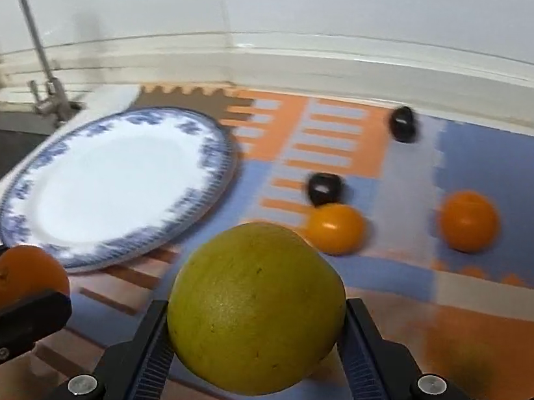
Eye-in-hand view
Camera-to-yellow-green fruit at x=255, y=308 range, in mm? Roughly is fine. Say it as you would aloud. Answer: ninety-five millimetres
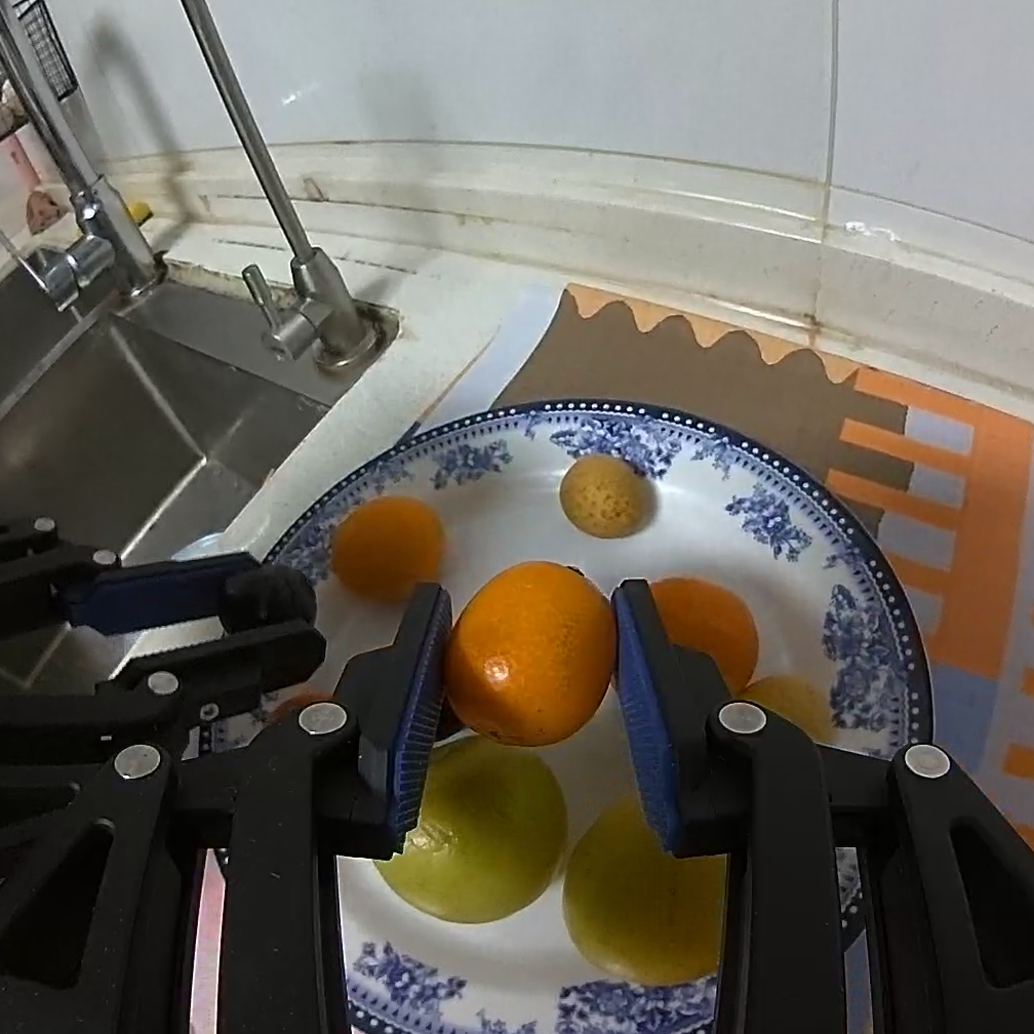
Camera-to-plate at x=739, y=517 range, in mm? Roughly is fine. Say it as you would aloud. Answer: one hundred ninety-one millimetres
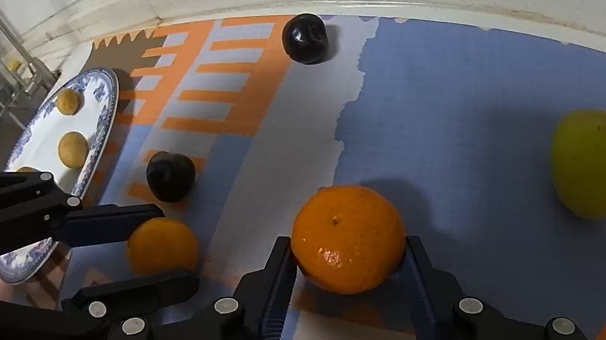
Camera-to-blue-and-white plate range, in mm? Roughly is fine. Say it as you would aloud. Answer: two hundred twelve millimetres
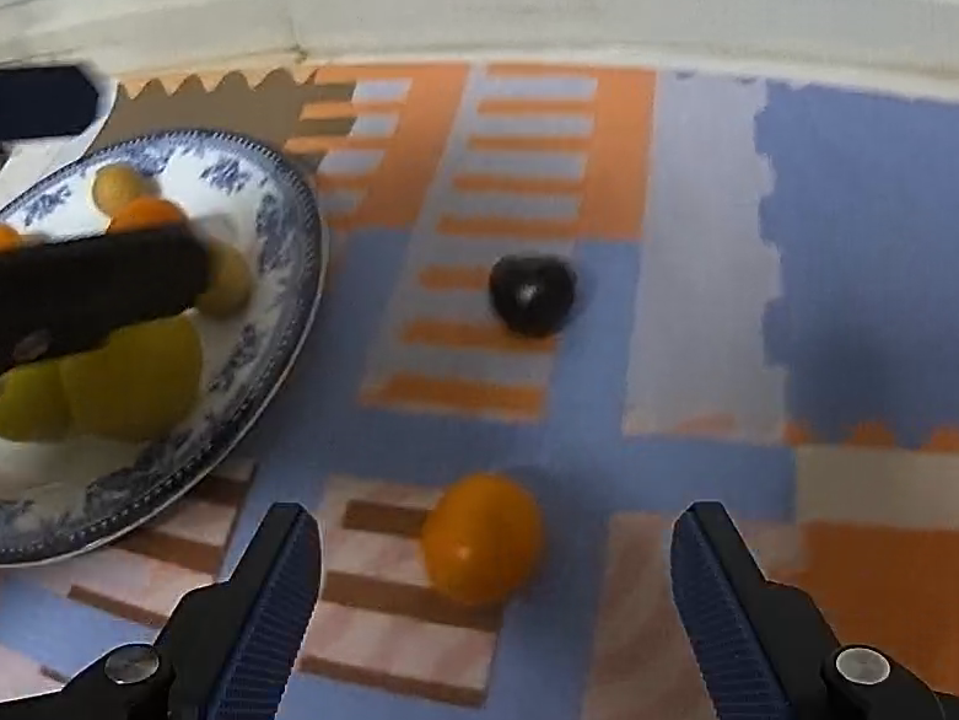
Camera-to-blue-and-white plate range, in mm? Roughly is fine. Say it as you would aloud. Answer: two hundred twenty-one millimetres
